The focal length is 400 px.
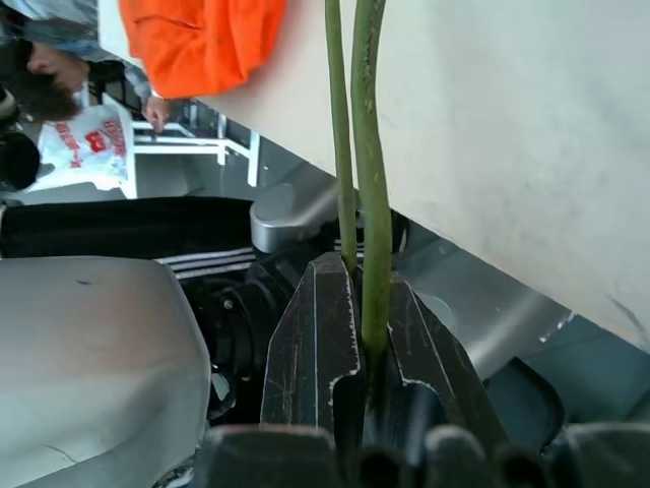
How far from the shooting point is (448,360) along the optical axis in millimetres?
62

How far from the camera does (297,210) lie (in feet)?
1.512

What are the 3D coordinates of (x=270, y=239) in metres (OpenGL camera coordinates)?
(-0.057, 0.003, -0.480)

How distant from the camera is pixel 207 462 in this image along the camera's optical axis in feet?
0.145

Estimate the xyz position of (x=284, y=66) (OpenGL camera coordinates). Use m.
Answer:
(-0.017, 0.091, -0.207)

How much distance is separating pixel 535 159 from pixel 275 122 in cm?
13.9

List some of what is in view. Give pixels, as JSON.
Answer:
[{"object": "wire", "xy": [373, 203]}]

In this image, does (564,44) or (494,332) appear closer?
(564,44)

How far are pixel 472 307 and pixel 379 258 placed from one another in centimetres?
25.7

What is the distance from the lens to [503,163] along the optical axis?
4.81 inches

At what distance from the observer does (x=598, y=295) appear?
102mm

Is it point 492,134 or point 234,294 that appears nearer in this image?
point 492,134

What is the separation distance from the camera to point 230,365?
1.028 ft

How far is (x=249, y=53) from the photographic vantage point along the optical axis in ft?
0.663

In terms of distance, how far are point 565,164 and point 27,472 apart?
26.7 cm

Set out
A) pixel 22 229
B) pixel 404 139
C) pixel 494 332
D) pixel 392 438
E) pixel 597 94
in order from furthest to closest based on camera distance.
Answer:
pixel 22 229 > pixel 494 332 > pixel 404 139 > pixel 597 94 > pixel 392 438

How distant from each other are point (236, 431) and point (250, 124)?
212 mm

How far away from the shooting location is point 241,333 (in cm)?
32.3
